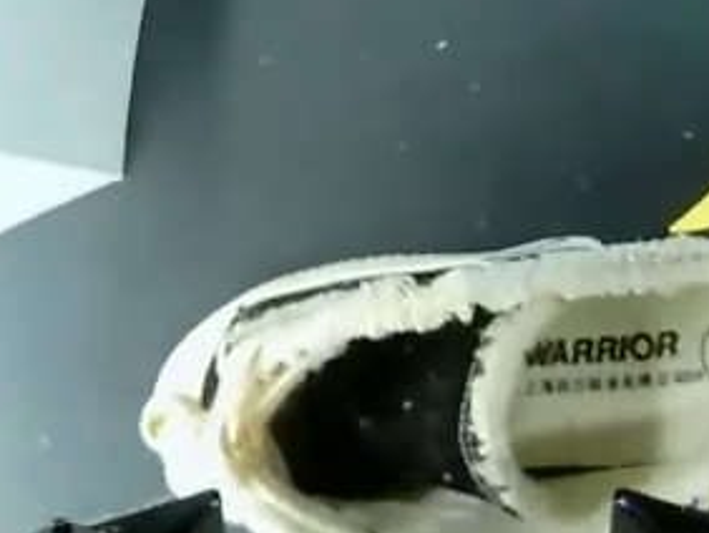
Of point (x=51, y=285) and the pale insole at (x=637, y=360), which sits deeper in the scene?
point (x=51, y=285)
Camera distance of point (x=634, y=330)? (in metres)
about 0.152 metres
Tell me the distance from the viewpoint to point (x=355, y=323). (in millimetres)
about 111 millimetres
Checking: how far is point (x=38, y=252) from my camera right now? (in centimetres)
about 35.5 centimetres
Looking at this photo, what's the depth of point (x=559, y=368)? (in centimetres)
about 16.3 centimetres
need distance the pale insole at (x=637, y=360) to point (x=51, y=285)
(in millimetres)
about 368 millimetres
